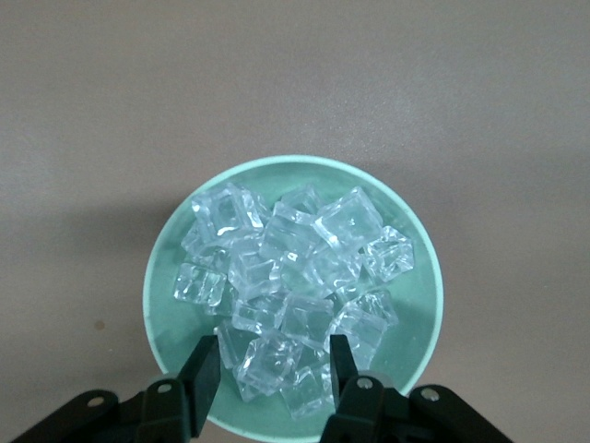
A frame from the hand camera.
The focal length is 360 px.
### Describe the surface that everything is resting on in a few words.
A plain, smooth greyish-brown surface

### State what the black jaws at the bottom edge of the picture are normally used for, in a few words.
Gripping and picking up objects

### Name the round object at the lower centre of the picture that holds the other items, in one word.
Bowl

### Compared with the ice at <280, 296>, is the spot at <104, 200> closer to the camera?
no

### If you stretched a string from the ice at <280, 296> straight to the spot at <474, 245>, how long would it be? No need to be exact.
12 centimetres

